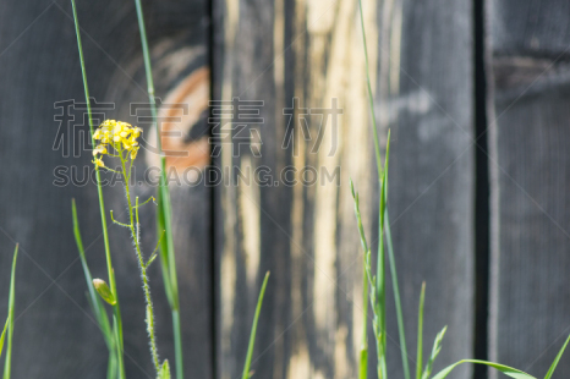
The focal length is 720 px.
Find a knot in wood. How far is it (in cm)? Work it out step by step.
Position in the image: (185, 124)
Opposite edges: (180, 177), (197, 69)
Size in the image = sqrt((197 - 180)^2 + (177 - 69)^2) = 109 px
True size ≈ 5.5 cm
Distance from the camera = focal length * true size / size in the image = 720 * 5.5 / 109 = 36.3 cm
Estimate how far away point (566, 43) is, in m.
0.358
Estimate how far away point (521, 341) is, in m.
0.360
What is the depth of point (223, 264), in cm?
36.3
